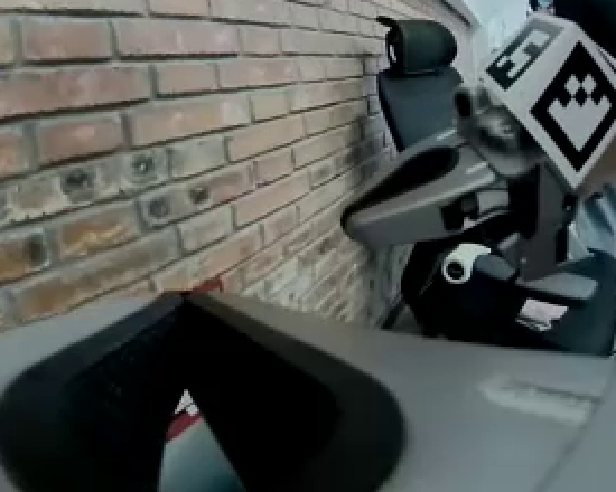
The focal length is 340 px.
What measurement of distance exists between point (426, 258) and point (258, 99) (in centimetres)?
68.9

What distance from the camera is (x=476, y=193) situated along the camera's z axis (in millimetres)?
217

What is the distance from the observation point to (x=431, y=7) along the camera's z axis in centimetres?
159.9

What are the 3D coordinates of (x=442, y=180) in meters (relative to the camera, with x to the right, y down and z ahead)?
(0.089, -0.039, 0.231)

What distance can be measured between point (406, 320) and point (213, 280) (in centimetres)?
121.0

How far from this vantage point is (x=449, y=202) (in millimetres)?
218

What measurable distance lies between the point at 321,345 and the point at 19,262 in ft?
1.206

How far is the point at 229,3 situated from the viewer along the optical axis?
1.480 feet

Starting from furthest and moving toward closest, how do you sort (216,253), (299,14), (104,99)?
(299,14) → (216,253) → (104,99)

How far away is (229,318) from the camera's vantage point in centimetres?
10.1

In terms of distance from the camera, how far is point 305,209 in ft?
2.523

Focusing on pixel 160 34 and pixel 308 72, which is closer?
pixel 160 34

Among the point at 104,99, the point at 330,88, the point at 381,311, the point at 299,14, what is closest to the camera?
the point at 104,99

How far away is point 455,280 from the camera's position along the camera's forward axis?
1012 mm

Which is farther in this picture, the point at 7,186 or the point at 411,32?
the point at 411,32

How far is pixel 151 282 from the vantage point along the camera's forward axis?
1.495 ft

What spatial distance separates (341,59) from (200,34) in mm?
489

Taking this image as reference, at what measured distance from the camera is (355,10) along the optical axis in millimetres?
842

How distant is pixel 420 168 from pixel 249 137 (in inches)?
14.41

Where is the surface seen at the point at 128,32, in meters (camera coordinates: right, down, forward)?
(-0.209, -0.261, 0.318)

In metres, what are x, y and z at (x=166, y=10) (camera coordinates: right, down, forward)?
(-0.174, -0.319, 0.355)

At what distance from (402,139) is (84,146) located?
0.683 metres

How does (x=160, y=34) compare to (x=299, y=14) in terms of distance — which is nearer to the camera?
(x=160, y=34)
